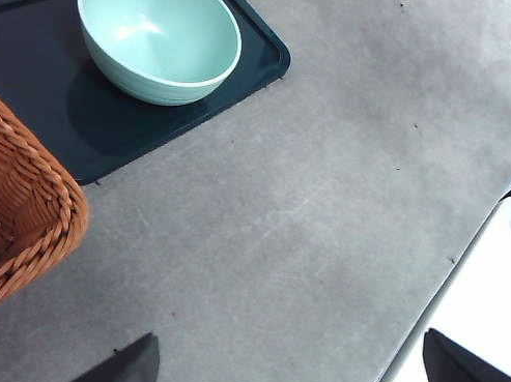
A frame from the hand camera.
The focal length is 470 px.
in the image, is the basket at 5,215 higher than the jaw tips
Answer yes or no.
yes

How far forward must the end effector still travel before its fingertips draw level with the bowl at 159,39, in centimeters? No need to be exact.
34

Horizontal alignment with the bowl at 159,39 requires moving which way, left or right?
left

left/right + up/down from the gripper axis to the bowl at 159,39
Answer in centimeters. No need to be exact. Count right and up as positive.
(-12, 8)

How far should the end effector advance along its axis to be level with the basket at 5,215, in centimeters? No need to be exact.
17

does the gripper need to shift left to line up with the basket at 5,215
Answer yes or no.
yes

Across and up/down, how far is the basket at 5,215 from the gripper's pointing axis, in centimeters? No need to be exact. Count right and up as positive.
(-18, -2)

